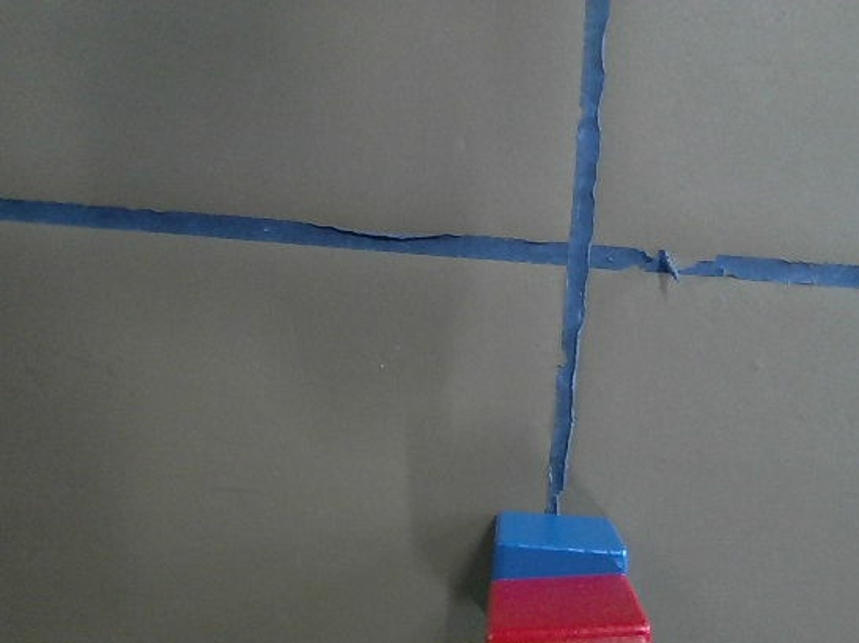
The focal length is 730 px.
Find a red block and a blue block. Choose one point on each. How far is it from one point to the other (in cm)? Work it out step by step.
Red block: at (554, 609), depth ≈ 24.0 cm
Blue block: at (537, 543), depth ≈ 27.7 cm
Difference across the image ≈ 1.4 cm
Depth difference = 27.7 - 24.0 = 3.7 cm
Total distance = √(difference across the image² + depth difference²) = √(1.4² + 3.7²) = 4.0 cm
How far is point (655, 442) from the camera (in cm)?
32.0
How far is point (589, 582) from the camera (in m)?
0.26
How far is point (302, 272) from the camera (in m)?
0.32
